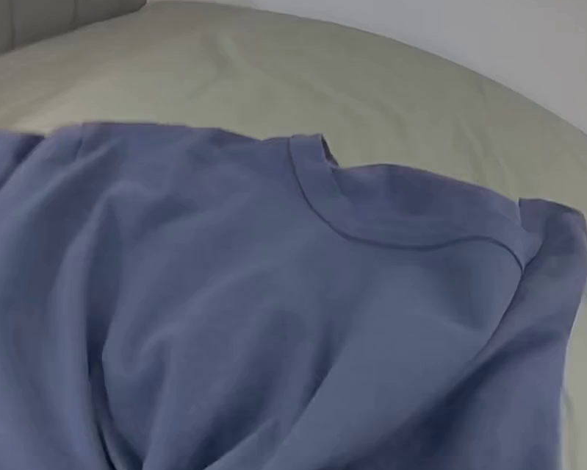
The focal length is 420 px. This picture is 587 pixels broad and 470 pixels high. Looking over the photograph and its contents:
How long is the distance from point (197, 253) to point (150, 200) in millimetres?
35

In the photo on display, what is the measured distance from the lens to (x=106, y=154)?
182 mm

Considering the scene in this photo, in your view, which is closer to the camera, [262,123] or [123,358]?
[123,358]

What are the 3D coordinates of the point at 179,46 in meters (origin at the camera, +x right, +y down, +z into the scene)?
(-0.118, -0.229, 0.464)

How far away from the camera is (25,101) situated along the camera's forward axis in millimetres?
291

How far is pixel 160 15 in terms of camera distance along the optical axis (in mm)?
684

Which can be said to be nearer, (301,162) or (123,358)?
(123,358)

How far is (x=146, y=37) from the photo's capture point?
0.50m

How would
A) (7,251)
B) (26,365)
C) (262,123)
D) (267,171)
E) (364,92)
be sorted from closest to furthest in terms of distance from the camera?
(26,365) < (7,251) < (267,171) < (262,123) < (364,92)

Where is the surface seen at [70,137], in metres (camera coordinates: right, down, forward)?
(-0.104, -0.054, 0.185)

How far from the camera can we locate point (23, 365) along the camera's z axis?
10.3cm

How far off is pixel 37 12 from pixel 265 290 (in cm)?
60.5

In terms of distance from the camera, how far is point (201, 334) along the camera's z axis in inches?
4.85

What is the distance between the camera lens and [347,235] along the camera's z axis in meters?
0.19

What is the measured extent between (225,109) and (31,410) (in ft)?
0.86

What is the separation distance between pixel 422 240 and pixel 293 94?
221mm

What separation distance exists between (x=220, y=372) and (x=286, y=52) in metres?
0.48

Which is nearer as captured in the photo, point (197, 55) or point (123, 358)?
point (123, 358)

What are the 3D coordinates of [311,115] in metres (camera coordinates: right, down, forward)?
(0.017, -0.096, 0.333)

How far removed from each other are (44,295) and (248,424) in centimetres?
8.2

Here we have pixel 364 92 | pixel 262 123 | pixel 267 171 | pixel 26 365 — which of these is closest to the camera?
pixel 26 365

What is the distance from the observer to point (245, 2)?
2.918 feet

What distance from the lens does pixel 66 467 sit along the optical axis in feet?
0.28
